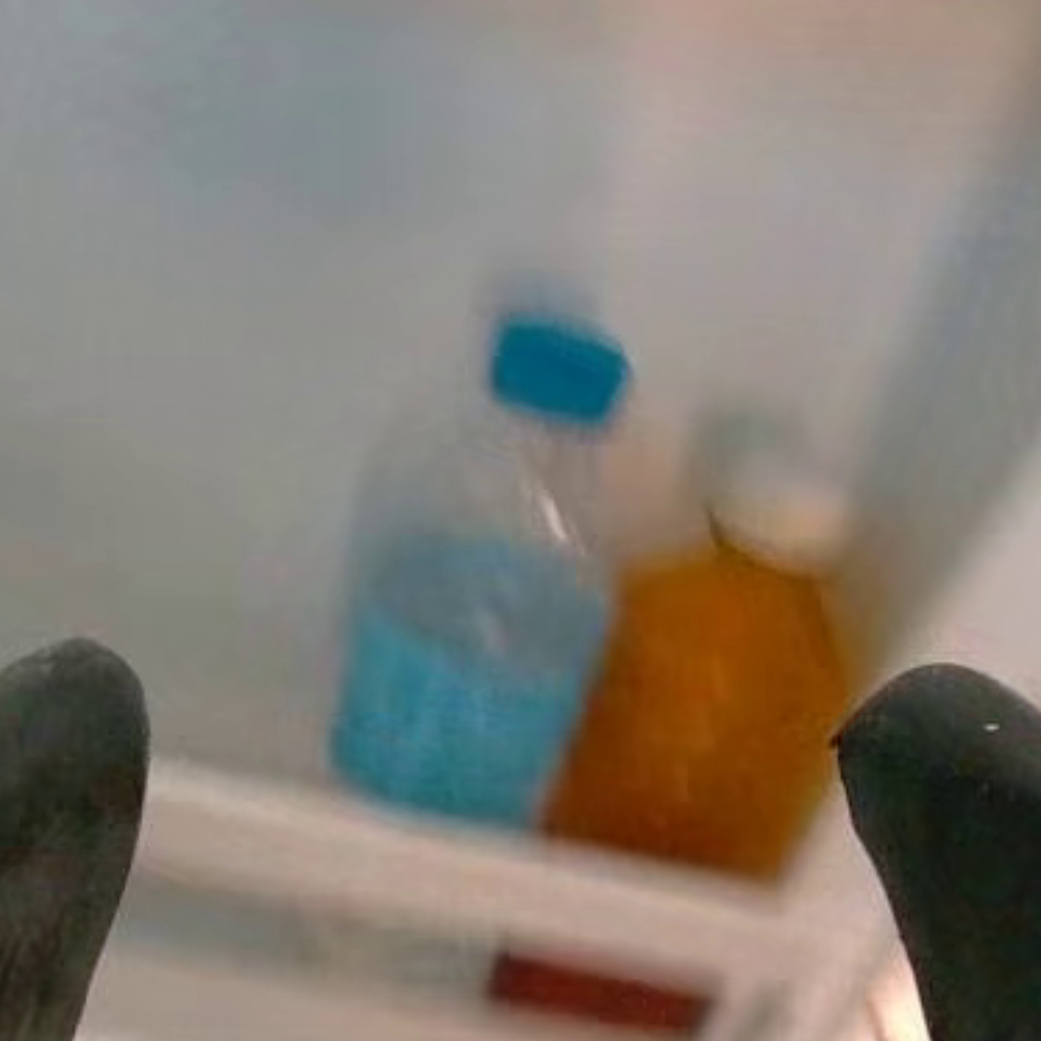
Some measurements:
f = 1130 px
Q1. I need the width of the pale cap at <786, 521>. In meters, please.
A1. about 0.029 meters

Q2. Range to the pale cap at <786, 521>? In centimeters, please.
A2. about 26.2 centimeters

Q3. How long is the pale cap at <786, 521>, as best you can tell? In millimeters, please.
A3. about 45 millimeters

